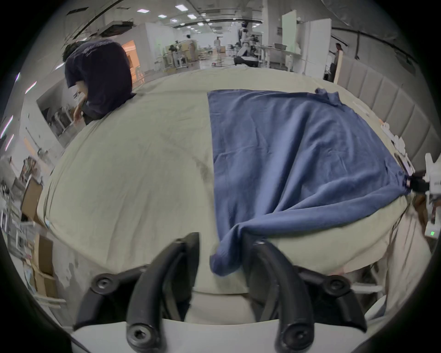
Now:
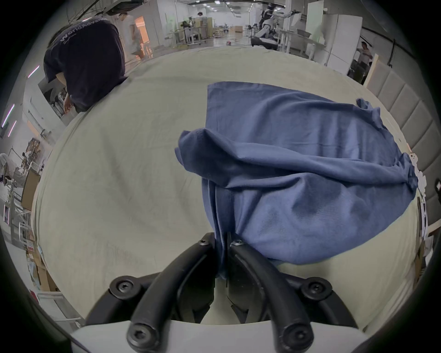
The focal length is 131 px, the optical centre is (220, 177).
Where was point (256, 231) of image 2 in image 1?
[245, 139]
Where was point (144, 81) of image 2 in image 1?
[157, 93]
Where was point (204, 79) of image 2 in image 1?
[204, 90]
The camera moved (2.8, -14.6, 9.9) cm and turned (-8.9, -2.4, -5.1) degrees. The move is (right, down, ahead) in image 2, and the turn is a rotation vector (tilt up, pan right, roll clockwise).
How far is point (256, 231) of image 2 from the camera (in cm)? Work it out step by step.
Same point in image 1: (245, 139)
Lens distortion: too large to triangulate
Depth by eye ≈ 10.9 cm
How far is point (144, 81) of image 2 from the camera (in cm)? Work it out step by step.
Same point in image 1: (157, 93)
Lens distortion: too large to triangulate
Depth by eye ≈ 30.7 cm
